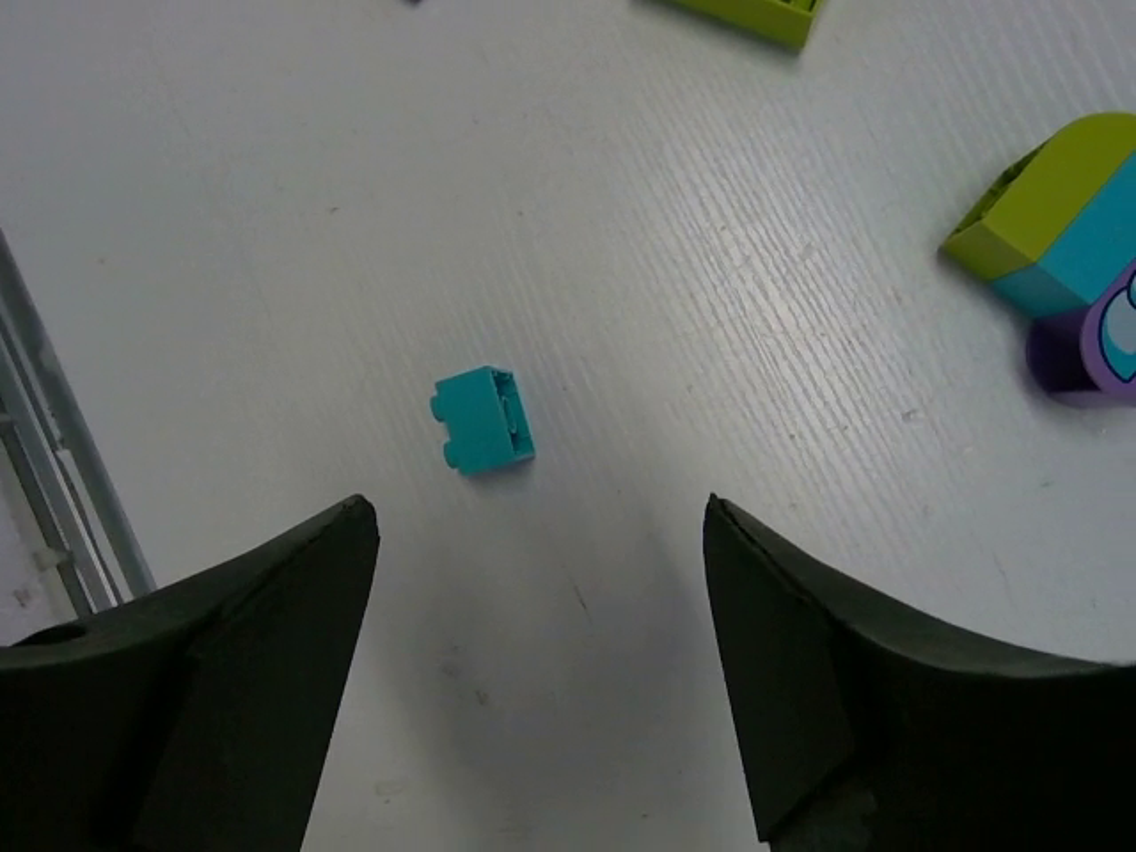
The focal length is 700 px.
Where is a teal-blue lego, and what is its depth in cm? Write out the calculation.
Pixel: (480, 407)
Endpoints: (467, 373), (494, 468)
Apparent span = √((494 - 467)² + (468 - 373)²) = 99 px
Physical span ≈ 3.2 cm
Distance = focal length · physical span / apparent span = 700 · 3.2 / 99 = 22.6 cm
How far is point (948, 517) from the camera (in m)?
0.228
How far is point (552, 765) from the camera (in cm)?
25.2
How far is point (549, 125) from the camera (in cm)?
24.7
